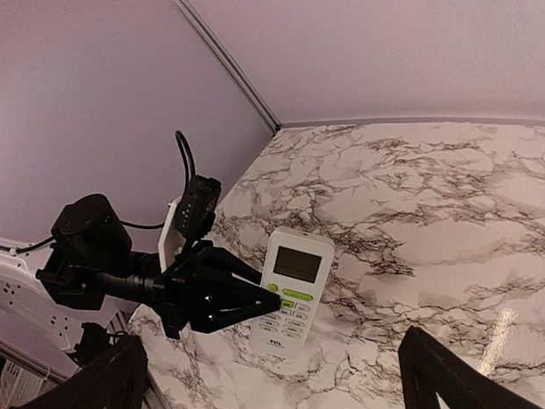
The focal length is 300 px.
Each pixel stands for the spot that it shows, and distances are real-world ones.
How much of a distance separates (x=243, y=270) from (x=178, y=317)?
0.076m

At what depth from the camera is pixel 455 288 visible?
12.37 inches

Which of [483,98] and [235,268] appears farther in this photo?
[483,98]

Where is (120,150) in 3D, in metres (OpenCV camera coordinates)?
(-0.380, -0.134, 0.682)

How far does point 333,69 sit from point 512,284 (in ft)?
1.844

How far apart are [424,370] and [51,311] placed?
57.5 cm

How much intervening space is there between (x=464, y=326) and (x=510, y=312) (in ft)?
0.191

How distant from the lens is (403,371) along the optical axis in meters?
0.090

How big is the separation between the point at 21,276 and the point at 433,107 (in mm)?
753

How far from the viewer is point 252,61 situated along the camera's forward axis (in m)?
0.777

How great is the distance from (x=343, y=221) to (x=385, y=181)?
0.104 meters

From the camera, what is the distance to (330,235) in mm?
498

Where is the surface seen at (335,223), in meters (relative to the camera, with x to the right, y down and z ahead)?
(0.109, 0.032, 0.509)

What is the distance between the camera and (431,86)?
0.502m

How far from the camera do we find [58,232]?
0.799ft

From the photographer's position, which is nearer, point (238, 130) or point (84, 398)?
point (84, 398)

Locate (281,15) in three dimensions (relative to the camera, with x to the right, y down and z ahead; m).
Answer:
(0.022, -0.424, 0.586)

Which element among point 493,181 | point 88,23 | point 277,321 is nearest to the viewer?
point 277,321

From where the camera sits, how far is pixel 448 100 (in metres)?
0.497

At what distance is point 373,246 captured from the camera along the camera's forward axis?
17.01 inches

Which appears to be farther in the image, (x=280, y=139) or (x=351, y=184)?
(x=280, y=139)

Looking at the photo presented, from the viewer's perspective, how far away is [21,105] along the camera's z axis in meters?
0.502

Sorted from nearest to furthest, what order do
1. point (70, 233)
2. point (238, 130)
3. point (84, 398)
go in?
point (84, 398) → point (70, 233) → point (238, 130)
